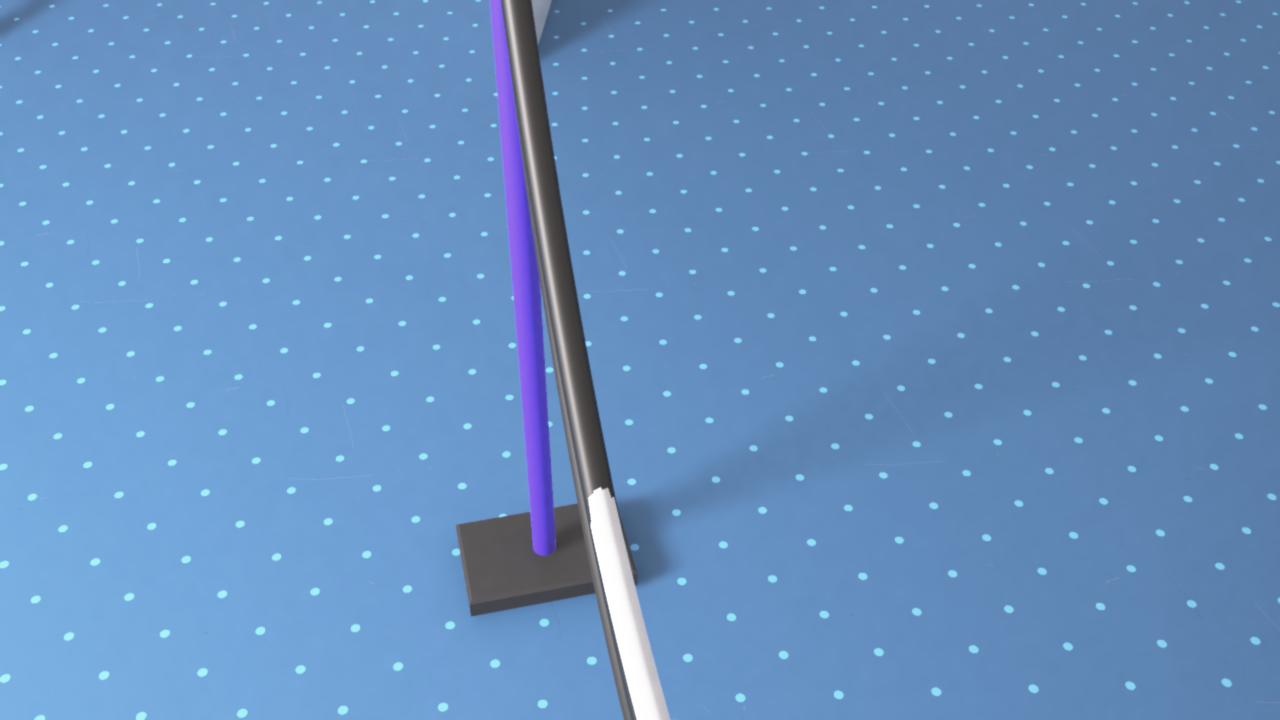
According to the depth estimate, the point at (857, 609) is 750 mm from the camera.
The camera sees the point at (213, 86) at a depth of 1193 mm.
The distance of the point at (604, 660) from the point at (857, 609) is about 151 mm.
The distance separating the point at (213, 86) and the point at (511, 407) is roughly 528 mm.
